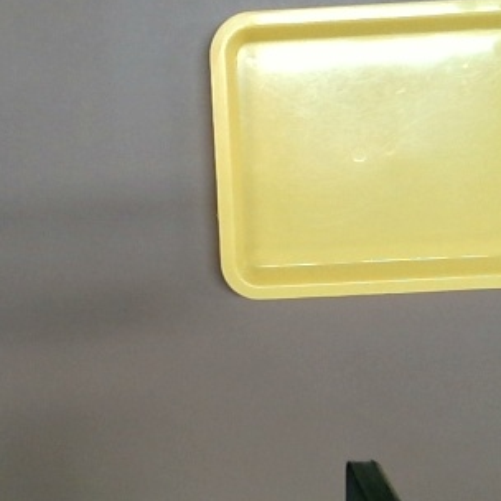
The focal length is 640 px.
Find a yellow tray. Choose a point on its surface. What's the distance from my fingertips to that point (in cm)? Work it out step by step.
Where the fingertips would meet: at (159, 475), depth ≈ 16.4 cm
Yellow tray: at (401, 140), depth ≈ 60.3 cm
Ahead = object depth - fingertip depth = 60.3 - 16.4 = 43.9 cm
Right of the fingertips ≈ 20.0 cm
Down from the fingertips ≈ -15.7 cm
Distance = √(ahead² + right² + down²) = √(43.9² + 20.0² + (-15.7)²) = 50.7 cm
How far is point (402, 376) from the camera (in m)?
0.657
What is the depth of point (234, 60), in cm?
58.5
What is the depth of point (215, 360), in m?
0.659
